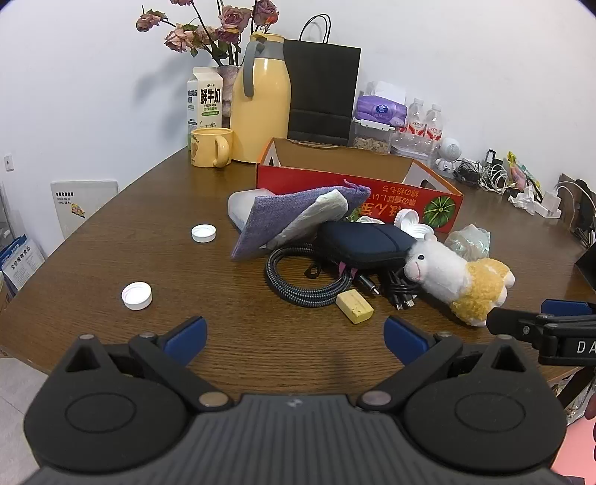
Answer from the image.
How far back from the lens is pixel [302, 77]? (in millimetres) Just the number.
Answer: 641
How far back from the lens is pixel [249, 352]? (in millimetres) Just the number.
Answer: 207
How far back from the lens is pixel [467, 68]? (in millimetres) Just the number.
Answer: 660
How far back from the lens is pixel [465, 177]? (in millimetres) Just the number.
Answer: 799
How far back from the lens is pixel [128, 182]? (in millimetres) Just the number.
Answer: 897
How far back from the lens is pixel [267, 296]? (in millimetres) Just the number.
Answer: 262
